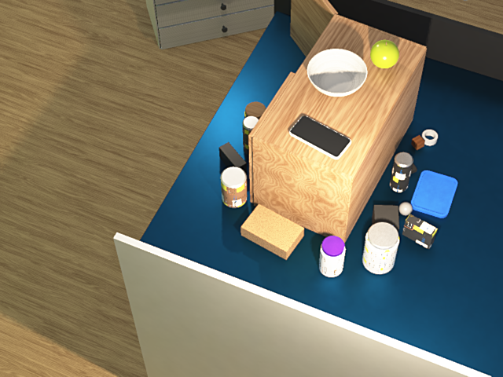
(1) What's the distance from my viewpoint to the box near [272, 231], in feet? No need to be exact. Don't use digits.
Solution: Nine feet
(2) Depth estimate for the phone near [320, 137], please. [feet] No need to be exact. Don't use digits.
Solution: Eight feet
(3) What's the distance from my viewpoint to the can near [233, 187], in feet? No need to be exact. Don't use digits.
Solution: Nine feet
(4) Estimate the distance between the camera and pixel [367, 34]. [feet] No need to be exact. Don't use digits.
Solution: Nine feet
(5) what is distance of pixel [325, 269] to the camera
[feet] No need to be exact. Don't use digits.
Solution: Nine feet
(6) What's the camera's distance to pixel [405, 177], in feet? No need to be exact. Don't use digits.
Solution: Nine feet
(7) What's the camera depth reading for pixel [482, 185], in feet? No need to be exact. Don't use digits.
Solution: Nine feet
